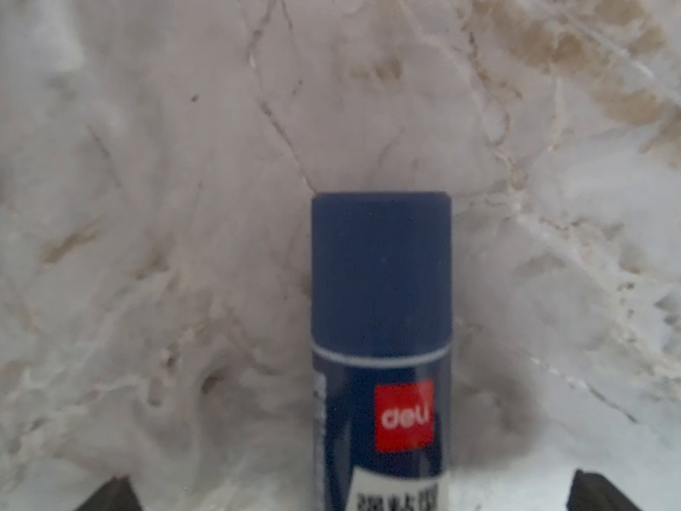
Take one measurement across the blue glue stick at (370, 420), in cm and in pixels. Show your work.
True size ≈ 2.3 cm
Edge pixels: (314, 420), (448, 420)
Size in pixels = 448 - 314 = 134 px
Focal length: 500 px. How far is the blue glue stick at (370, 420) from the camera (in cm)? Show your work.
Depth = focal length × true size / size in pixels = 500 × 2.3 / 134 = 8.6 cm
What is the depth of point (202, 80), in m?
0.101
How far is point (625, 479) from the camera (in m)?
0.108
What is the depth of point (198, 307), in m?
0.104
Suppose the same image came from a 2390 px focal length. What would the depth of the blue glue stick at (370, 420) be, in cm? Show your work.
Depth = focal length × true size / size in pixels = 2390 × 2.3 / 134 = 41.0 cm
